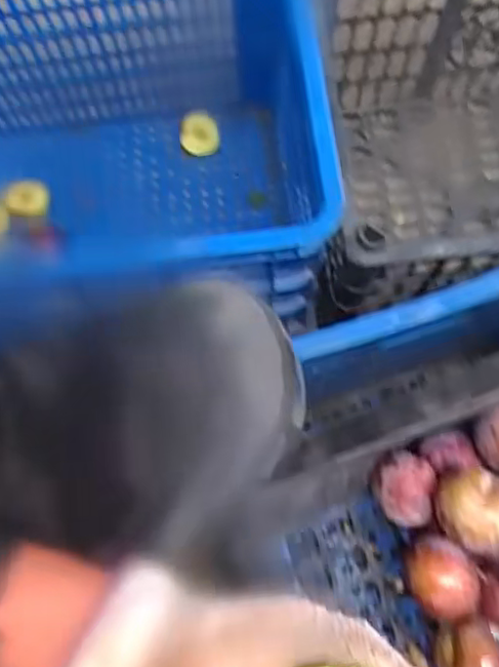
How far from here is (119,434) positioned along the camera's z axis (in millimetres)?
311

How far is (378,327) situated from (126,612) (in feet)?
0.937

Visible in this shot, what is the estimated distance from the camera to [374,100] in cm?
88.2

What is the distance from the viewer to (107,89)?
81.2 centimetres

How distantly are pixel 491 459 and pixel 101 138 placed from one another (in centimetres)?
64.2

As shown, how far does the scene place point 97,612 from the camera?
0.289m

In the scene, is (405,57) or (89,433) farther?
(405,57)

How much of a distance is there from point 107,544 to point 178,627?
5.1 centimetres

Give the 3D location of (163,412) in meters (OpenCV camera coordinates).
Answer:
(-0.042, 0.037, 0.310)

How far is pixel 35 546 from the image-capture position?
30.1cm

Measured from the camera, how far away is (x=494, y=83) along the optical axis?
2.870 ft

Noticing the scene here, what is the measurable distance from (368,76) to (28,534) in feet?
2.404

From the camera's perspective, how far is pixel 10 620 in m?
0.285

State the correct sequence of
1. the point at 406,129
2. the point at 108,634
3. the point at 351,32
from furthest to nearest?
the point at 406,129, the point at 351,32, the point at 108,634

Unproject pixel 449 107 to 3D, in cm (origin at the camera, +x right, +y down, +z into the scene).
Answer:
(28.3, -32.4, 90.3)

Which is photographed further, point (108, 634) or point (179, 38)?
point (179, 38)

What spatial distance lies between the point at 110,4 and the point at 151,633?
2.106 ft

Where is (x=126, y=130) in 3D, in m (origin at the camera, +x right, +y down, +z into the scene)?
(-0.172, -0.284, 0.863)

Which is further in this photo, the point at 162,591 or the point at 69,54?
the point at 69,54

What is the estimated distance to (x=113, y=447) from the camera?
31.1cm

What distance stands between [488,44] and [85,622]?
81.2 cm

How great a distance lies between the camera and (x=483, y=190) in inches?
33.38

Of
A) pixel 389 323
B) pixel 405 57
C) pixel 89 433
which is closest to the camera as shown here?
pixel 89 433
